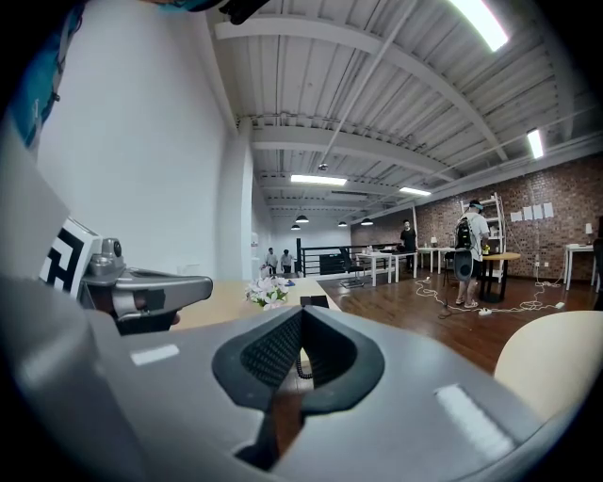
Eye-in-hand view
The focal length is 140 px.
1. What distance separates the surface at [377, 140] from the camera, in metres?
2.18
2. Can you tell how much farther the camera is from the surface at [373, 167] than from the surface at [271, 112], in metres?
1.60
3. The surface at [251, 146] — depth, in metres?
1.82
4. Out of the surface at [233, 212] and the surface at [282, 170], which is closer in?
surface at [233, 212]
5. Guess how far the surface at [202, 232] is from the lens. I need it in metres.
1.13
